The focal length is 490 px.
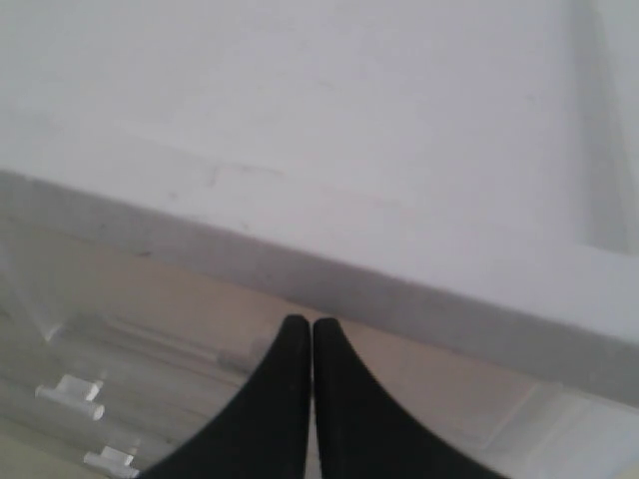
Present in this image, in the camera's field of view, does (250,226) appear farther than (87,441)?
No

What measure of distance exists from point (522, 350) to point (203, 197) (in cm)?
6.3

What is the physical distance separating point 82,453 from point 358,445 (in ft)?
0.911

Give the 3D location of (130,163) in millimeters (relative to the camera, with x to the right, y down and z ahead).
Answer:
(-37, -11, 99)

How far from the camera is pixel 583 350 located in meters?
0.080

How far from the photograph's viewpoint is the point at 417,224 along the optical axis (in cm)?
9.0

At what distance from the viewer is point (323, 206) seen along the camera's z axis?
93 mm

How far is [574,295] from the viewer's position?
81mm

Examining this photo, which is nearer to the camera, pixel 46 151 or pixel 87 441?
pixel 46 151

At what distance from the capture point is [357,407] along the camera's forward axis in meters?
0.077

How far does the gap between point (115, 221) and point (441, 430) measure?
0.109 meters

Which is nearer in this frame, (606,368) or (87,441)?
(606,368)

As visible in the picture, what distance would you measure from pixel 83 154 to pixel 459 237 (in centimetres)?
7.5

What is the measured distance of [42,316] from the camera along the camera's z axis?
0.170m

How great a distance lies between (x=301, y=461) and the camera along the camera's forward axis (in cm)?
6.3

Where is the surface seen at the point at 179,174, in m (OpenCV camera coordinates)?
(-0.027, -0.008, 0.097)

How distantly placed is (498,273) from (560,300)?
10mm

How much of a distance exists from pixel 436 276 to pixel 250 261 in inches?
1.36

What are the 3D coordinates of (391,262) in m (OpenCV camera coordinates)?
(0.013, 0.008, 0.085)

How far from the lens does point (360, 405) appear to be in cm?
7.7

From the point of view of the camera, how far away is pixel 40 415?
265 millimetres
